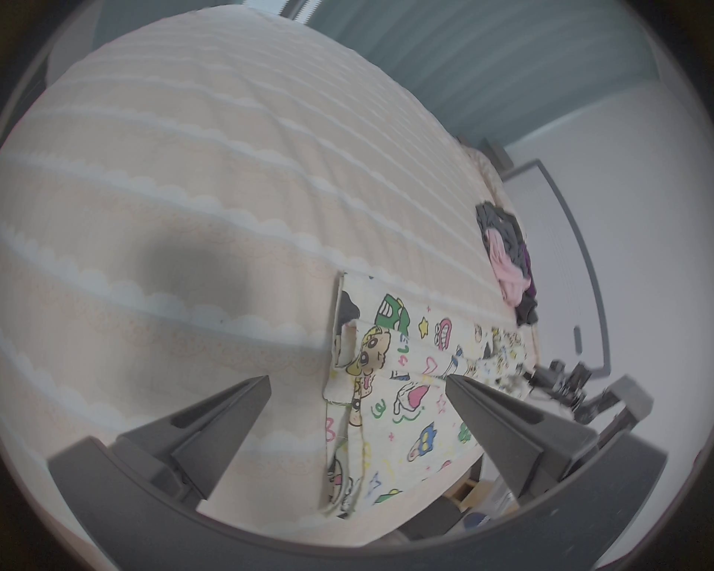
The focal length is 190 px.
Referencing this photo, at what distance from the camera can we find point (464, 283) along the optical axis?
0.343m

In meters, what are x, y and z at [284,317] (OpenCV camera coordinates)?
(-0.052, 0.023, 0.134)

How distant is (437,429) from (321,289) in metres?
0.215

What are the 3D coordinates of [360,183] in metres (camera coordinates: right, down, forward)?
(0.006, -0.132, 0.231)

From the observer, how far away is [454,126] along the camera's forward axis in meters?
1.174

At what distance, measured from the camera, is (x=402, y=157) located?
33.7cm

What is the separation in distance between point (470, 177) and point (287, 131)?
870mm

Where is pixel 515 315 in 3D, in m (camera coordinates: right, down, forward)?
(0.633, 0.116, 0.626)

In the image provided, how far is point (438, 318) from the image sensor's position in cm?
24.8

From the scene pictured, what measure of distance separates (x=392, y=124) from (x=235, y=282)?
0.498 m

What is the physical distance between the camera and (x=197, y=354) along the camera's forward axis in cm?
9.4

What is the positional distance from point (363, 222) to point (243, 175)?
0.132m

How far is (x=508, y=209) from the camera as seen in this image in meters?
0.837

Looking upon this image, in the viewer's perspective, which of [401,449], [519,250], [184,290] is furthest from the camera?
[519,250]

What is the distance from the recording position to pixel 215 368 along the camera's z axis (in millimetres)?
98

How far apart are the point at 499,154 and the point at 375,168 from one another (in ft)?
5.829

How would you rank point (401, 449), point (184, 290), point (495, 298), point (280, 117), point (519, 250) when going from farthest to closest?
point (519, 250)
point (495, 298)
point (280, 117)
point (401, 449)
point (184, 290)

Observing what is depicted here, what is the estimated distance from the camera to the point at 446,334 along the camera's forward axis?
0.254m

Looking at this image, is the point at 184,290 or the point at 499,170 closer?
the point at 184,290

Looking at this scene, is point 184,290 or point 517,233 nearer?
point 184,290

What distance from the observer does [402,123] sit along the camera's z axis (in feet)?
1.398

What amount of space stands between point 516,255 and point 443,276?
513 millimetres

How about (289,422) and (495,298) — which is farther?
(495,298)
